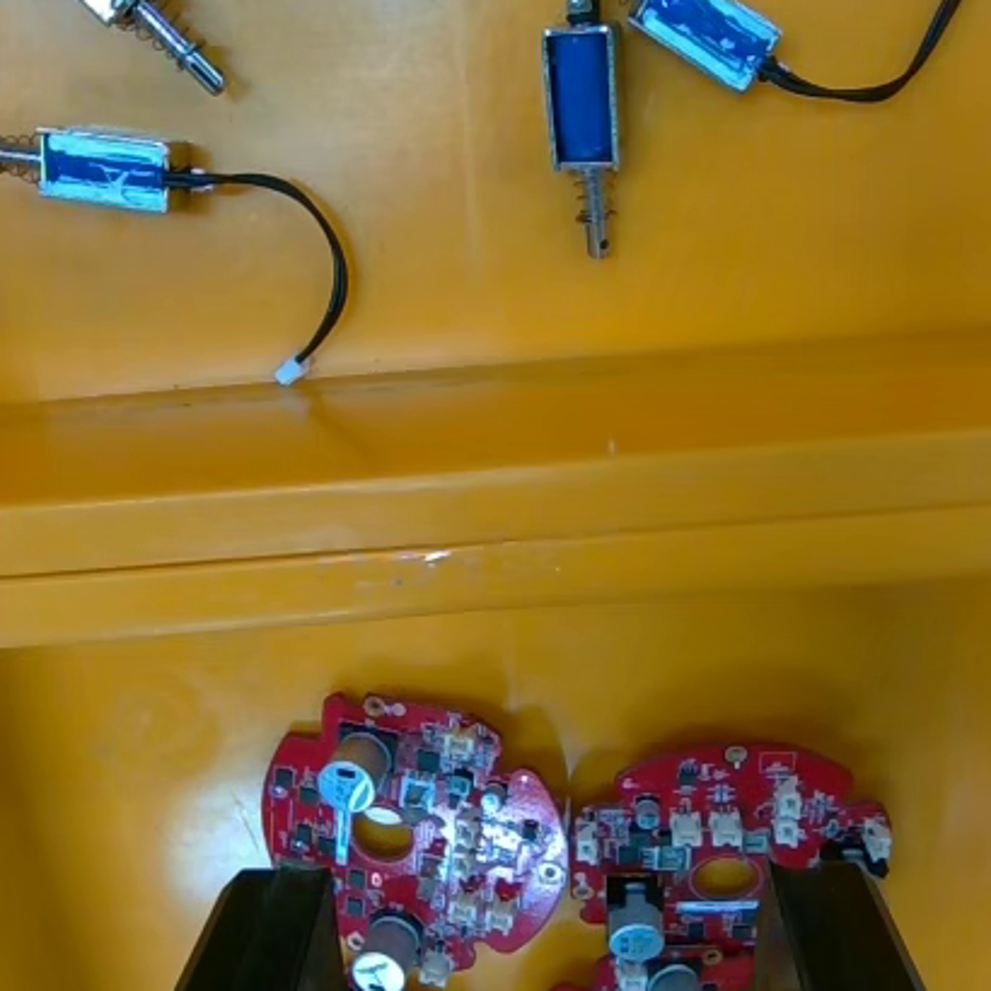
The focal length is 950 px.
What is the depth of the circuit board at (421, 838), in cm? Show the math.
True size ≈ 8.9 cm
Endpoints: (321, 731), (521, 945)
Apparent size = sqrt((521 - 321)^2 + (945 - 731)^2) = 293 px
Distance = focal length * true size / apparent size = 950 * 8.9 / 293 = 28.9 cm
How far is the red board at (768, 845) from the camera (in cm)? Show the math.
True size ≈ 8.8 cm
Endpoints: (574, 845), (888, 845)
Apparent size = 888 - 574 = 314 px
Distance = focal length * true size / apparent size = 950 * 8.8 / 314 = 26.6 cm
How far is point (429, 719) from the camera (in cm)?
26.2
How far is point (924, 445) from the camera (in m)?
0.177
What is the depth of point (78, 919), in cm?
29.8
